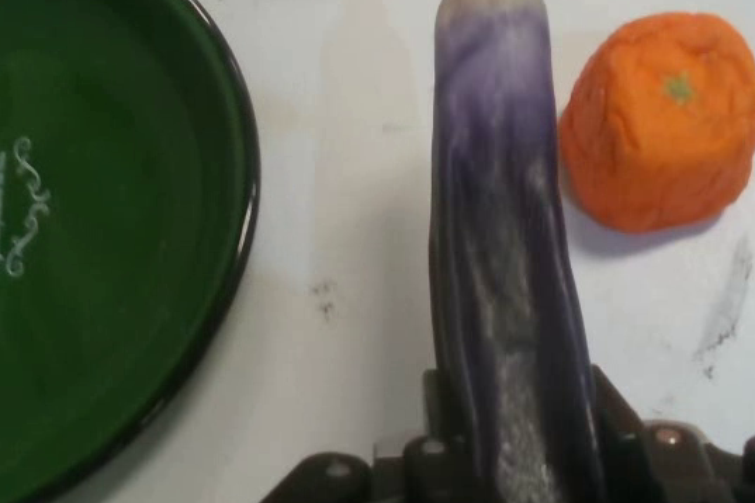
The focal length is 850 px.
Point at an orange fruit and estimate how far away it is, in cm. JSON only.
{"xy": [664, 120], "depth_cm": 25.2}
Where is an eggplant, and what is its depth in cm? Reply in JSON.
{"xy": [508, 274], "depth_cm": 17.6}
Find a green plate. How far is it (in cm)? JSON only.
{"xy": [123, 401], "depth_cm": 25.6}
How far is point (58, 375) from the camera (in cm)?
28.0
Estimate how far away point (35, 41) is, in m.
0.319
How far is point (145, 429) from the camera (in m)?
0.276
